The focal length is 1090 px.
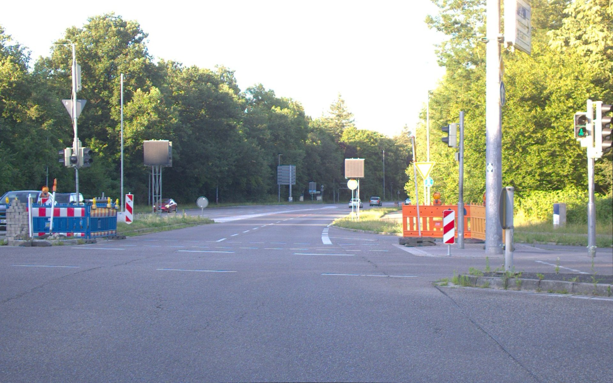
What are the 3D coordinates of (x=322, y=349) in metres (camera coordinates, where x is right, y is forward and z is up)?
(0.16, 9.52, -1.41)

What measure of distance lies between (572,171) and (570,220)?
700 cm

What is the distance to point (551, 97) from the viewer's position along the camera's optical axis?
174ft

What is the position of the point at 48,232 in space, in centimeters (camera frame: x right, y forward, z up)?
(-725, 3094, -127)

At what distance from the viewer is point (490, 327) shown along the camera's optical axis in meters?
11.0

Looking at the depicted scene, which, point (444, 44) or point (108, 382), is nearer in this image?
point (108, 382)

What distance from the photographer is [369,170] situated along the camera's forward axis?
63806 millimetres

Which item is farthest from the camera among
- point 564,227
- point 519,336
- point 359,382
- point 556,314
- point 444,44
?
point 444,44

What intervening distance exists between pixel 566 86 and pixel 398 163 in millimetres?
12471

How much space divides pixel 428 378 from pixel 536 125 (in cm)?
4400

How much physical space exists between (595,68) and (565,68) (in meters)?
1.41

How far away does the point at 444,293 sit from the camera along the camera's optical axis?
47.2 ft

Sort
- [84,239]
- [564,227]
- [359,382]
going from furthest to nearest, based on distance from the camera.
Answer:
[564,227] → [84,239] → [359,382]

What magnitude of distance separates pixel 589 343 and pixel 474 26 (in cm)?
6329

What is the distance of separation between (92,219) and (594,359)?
27012 mm

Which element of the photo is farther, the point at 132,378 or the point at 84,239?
the point at 84,239

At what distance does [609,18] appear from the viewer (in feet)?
183

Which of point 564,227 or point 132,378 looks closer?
point 132,378

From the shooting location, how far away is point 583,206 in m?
44.4

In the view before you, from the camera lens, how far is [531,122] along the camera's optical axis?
169ft

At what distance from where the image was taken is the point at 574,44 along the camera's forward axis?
56.2 meters

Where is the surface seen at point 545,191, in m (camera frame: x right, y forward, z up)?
(10.91, 49.42, -0.20)

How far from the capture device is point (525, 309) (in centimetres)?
1256
